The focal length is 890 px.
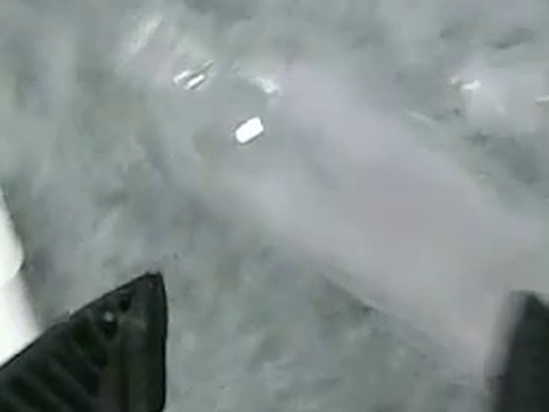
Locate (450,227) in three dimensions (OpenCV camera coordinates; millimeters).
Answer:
(45, 6, 233)

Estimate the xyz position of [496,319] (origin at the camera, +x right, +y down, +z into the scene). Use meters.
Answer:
(0.059, 0.030, 0.243)

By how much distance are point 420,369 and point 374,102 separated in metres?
0.07

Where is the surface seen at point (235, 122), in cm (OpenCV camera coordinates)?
(-0.9, -2.0, 21.3)

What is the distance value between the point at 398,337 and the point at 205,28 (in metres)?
0.10

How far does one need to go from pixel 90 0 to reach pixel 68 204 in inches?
1.87

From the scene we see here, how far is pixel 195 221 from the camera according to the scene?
0.713ft

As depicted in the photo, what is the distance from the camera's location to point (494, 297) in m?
0.24

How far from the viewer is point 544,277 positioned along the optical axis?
243 mm

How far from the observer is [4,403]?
10.4cm

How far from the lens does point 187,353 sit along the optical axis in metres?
0.23

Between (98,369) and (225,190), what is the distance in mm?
107

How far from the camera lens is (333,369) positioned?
0.24 m

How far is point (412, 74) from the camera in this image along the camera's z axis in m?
0.22

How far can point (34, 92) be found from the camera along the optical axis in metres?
0.20

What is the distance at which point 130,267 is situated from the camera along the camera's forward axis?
217 millimetres

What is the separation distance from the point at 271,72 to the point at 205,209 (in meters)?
0.04

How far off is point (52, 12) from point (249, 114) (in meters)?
0.05
